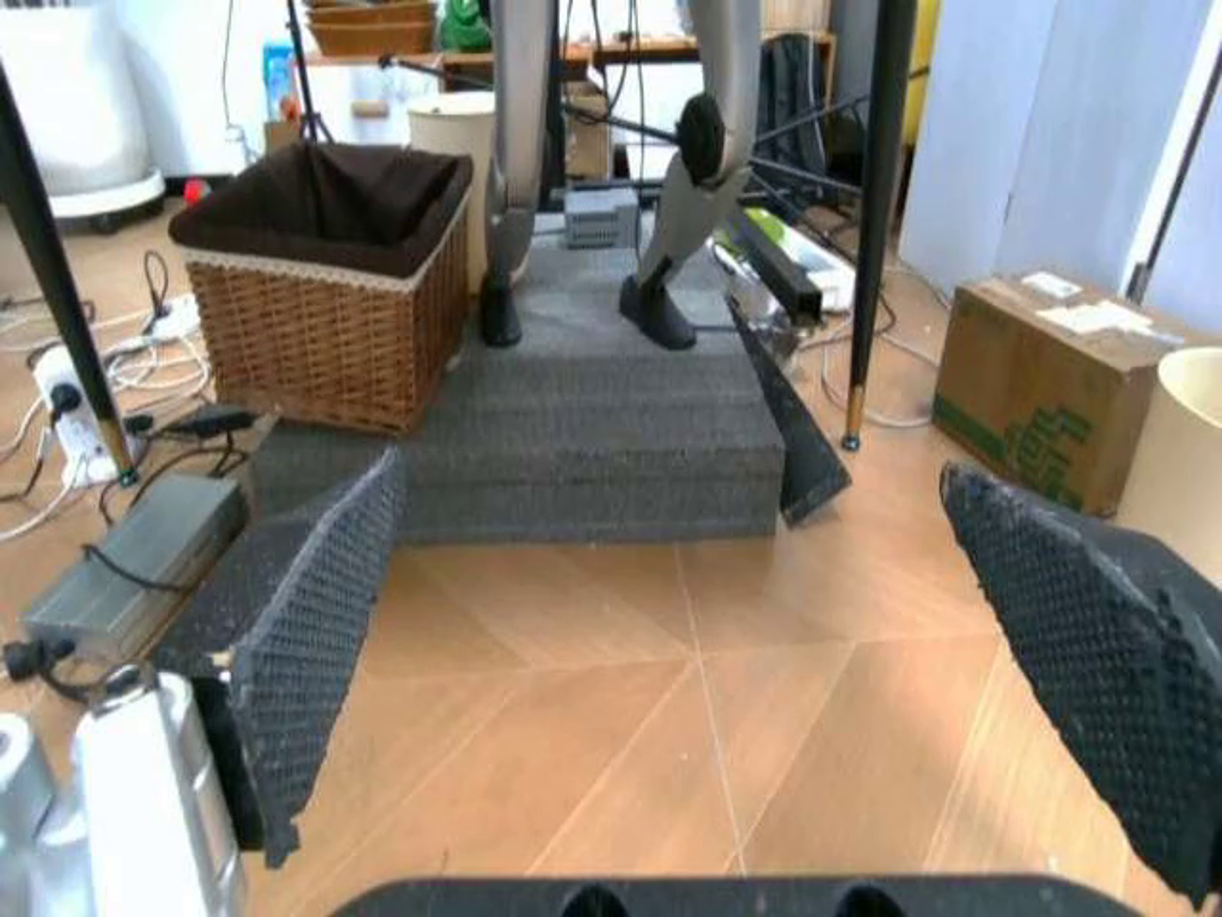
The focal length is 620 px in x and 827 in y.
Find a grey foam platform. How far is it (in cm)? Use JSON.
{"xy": [579, 434], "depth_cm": 90.5}
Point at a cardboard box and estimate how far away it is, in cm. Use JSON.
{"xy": [1045, 400], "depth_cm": 92.5}
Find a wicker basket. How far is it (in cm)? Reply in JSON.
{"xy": [312, 342], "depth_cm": 85.5}
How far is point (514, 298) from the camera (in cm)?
127.8
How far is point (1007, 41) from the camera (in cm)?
130.3
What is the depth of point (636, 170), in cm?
210.0
